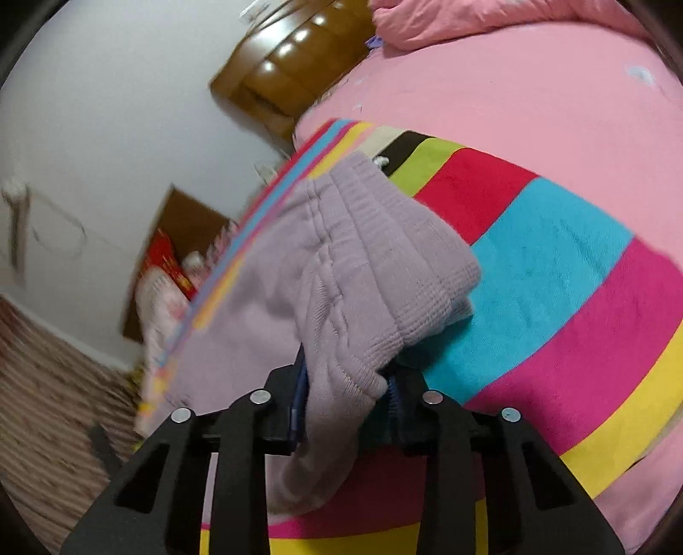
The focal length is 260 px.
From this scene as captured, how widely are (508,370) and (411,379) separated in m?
0.038

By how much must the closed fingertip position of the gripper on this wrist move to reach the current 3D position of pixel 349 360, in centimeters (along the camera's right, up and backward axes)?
(0.1, 1.1, 4.3)

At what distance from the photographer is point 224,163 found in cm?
134.8

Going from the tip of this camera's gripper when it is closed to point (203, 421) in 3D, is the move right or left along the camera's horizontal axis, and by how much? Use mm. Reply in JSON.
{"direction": "left", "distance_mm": 45}

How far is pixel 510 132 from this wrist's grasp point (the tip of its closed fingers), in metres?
0.297

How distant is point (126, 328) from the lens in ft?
5.606

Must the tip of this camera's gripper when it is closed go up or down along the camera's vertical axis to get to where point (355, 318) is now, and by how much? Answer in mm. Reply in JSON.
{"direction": "up", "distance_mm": 24}

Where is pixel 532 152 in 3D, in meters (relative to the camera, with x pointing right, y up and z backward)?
(0.191, 0.132, -0.191)

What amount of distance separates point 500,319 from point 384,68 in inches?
37.83

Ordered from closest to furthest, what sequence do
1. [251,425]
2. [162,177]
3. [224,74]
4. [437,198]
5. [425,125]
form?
[251,425]
[437,198]
[425,125]
[224,74]
[162,177]

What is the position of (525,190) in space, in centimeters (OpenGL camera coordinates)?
(9.0, 4.6, -10.3)

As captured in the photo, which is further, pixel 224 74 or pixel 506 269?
pixel 224 74

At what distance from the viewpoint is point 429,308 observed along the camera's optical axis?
85 mm

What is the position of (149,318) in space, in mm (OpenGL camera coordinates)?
(-1213, -220, -1321)

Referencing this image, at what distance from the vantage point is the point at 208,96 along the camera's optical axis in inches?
41.98

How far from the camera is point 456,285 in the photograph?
86 millimetres

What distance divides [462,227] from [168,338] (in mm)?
1478

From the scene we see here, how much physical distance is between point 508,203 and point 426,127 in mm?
299

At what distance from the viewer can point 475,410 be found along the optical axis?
3.22 inches

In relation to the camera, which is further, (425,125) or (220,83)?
(220,83)

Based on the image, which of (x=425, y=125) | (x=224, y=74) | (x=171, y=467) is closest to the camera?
(x=171, y=467)

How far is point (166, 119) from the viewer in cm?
104.8

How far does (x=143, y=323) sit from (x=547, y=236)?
6.336 feet

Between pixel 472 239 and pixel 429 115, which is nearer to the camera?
pixel 472 239

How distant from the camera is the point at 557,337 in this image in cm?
7.0

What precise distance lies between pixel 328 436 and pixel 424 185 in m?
0.154

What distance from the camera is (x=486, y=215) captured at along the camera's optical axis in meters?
0.115
